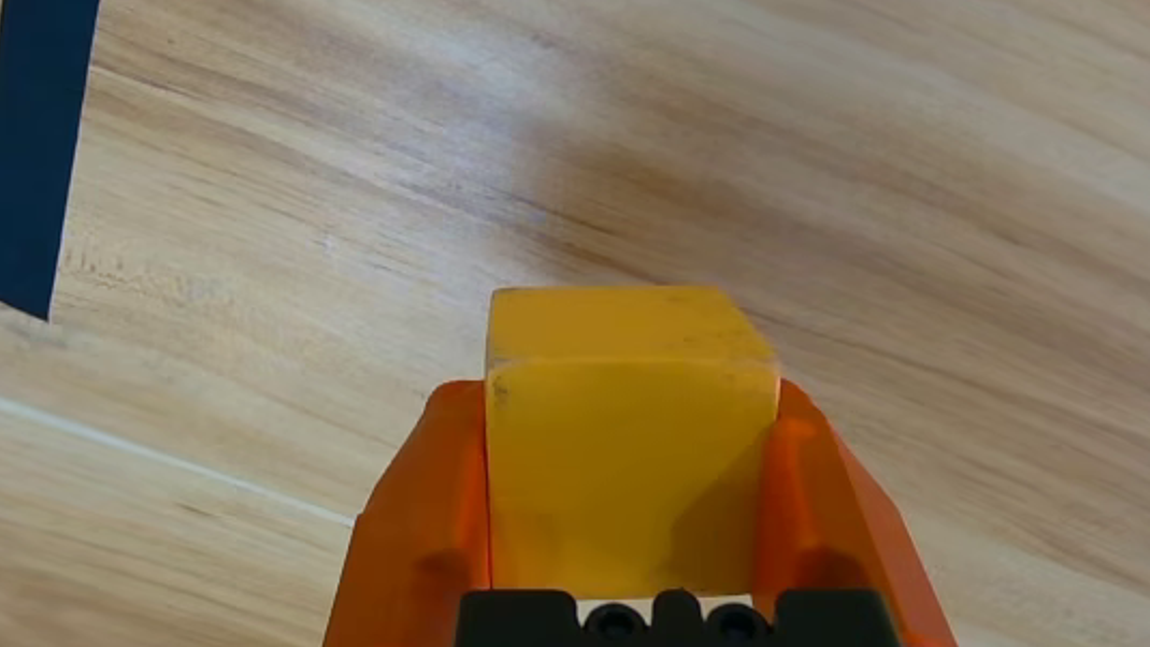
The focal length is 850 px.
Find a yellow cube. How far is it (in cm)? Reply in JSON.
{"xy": [630, 396], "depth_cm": 12.1}
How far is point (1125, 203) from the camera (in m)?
0.193
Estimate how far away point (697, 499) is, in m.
0.128
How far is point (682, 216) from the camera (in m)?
0.198
